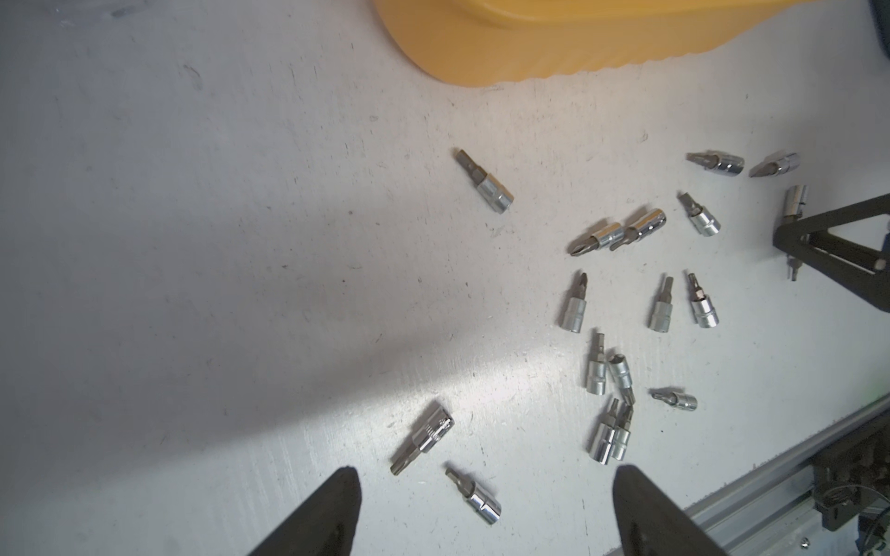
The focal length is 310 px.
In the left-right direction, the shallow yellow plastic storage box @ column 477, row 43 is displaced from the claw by 0.6 centimeters right.
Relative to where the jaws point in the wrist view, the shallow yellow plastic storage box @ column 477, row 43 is 11.1 centimeters up.
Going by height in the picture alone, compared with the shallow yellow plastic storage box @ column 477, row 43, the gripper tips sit lower.
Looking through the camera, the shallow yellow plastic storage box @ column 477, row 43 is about 10.8 centimeters away.
